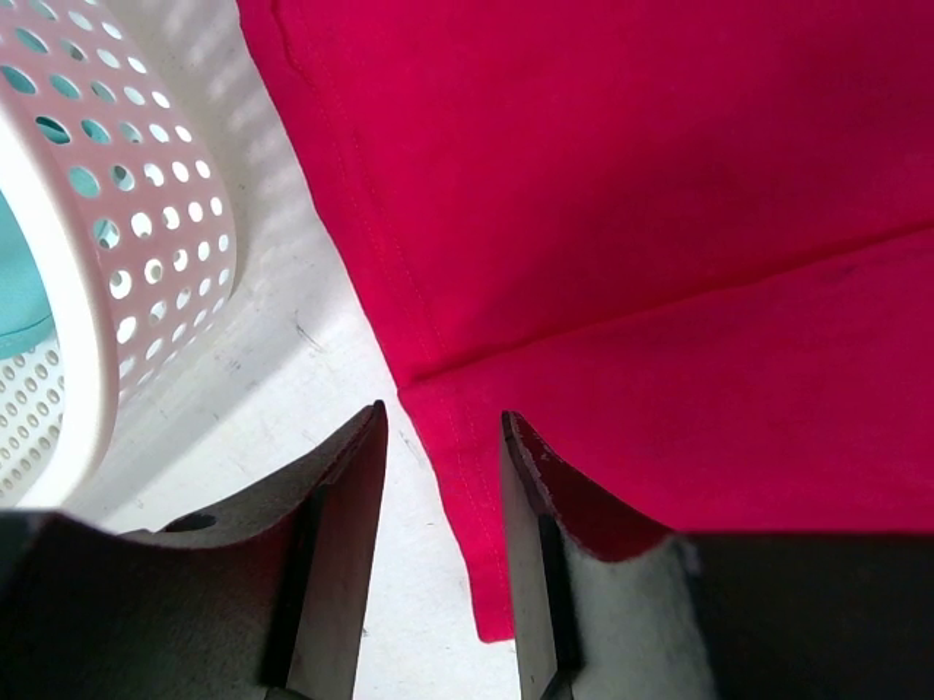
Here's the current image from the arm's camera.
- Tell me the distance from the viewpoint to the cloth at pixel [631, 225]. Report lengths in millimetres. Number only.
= 160
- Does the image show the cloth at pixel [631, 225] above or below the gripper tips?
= above
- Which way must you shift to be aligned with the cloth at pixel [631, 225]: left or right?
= right
